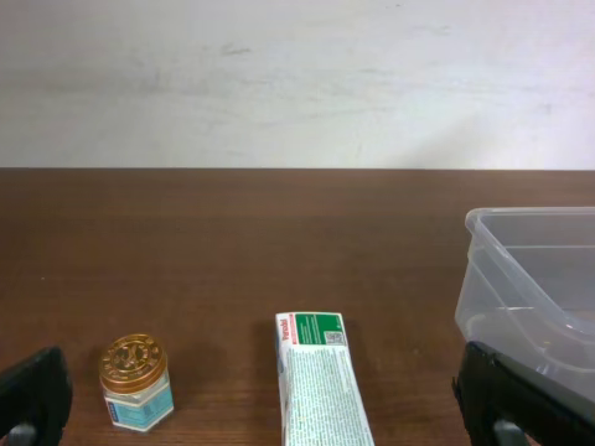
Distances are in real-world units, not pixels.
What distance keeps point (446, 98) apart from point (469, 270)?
0.360 m

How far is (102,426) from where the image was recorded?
0.250 meters

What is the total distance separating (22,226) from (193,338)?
0.293 meters

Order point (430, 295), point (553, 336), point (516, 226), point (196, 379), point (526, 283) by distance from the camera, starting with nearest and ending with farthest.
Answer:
point (553, 336) < point (526, 283) < point (196, 379) < point (516, 226) < point (430, 295)

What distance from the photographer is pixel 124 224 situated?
0.469 m

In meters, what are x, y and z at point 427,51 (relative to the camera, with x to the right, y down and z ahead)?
(0.175, -0.234, 0.561)

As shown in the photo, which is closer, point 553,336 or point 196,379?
point 553,336

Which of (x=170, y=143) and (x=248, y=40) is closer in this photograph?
(x=248, y=40)

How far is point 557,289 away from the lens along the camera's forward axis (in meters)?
0.358

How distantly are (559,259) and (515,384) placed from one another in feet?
1.039

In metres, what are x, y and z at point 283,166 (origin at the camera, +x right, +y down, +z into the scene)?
(-0.024, -0.088, 0.633)

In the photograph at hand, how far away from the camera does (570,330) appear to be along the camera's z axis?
220mm

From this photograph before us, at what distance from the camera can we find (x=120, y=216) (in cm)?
48.6

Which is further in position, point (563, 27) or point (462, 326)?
point (563, 27)

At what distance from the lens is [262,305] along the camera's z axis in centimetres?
36.0

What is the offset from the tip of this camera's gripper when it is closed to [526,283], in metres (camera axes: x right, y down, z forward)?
(0.142, 0.002, 0.152)

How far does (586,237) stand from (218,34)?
1.544ft

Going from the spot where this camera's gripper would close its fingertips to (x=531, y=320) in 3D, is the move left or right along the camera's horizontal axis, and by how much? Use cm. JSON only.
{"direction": "right", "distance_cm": 14.0}

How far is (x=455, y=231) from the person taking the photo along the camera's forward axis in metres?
0.491

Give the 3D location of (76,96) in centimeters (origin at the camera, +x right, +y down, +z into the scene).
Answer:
(-32.1, -18.4, 55.8)

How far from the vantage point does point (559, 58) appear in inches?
22.79

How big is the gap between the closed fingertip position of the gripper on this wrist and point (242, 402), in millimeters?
202

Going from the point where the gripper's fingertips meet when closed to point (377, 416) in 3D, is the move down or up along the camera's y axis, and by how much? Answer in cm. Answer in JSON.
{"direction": "down", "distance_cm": 9.6}

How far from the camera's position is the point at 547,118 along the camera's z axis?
0.621 m

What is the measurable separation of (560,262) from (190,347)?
0.310 m

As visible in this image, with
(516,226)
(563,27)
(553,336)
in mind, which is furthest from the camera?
(563,27)

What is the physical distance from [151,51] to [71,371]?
0.428 m
